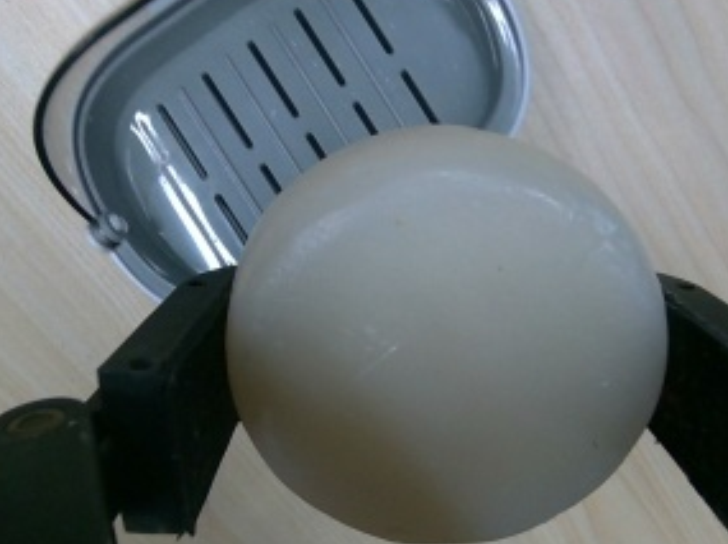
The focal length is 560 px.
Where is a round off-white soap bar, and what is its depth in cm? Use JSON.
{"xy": [448, 333], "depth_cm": 7.5}
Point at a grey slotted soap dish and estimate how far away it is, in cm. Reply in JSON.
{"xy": [266, 60], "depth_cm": 18.6}
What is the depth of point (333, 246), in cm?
7.3
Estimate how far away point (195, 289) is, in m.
0.088
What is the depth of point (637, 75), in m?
0.200
